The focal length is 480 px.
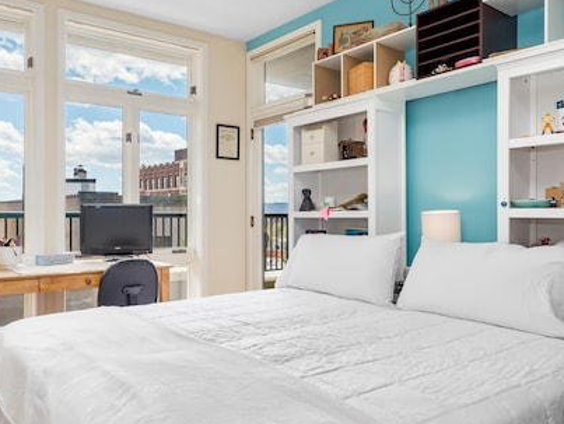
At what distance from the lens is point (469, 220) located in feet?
10.1

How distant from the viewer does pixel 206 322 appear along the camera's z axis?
2172 millimetres

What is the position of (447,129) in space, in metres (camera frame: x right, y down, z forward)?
(1.05, -0.53, 3.20)

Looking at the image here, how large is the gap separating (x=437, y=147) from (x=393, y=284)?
3.45ft

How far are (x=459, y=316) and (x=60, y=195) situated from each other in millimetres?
2911

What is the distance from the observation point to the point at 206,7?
3871mm

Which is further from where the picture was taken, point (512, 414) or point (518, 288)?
point (518, 288)

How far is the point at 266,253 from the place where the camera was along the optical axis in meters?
5.00

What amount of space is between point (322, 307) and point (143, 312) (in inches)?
35.6

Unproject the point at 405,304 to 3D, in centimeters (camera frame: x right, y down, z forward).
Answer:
(61, 46, 250)

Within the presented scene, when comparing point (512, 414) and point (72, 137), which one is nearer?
point (512, 414)

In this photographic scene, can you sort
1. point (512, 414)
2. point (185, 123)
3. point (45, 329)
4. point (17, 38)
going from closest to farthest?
point (512, 414) → point (45, 329) → point (17, 38) → point (185, 123)

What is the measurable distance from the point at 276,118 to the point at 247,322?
8.77ft

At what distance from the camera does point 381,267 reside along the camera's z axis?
2705mm

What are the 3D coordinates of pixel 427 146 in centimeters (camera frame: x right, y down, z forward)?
(96, -44, 332)

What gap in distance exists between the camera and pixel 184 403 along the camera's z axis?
122cm

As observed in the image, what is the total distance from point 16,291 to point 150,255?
4.35ft

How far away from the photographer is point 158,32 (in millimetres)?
4094

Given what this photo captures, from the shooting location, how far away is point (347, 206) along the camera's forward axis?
3483 mm

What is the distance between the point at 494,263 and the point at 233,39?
3.32 m

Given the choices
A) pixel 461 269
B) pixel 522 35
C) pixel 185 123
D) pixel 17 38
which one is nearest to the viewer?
pixel 461 269

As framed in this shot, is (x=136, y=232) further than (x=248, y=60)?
No

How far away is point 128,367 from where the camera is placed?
1485mm
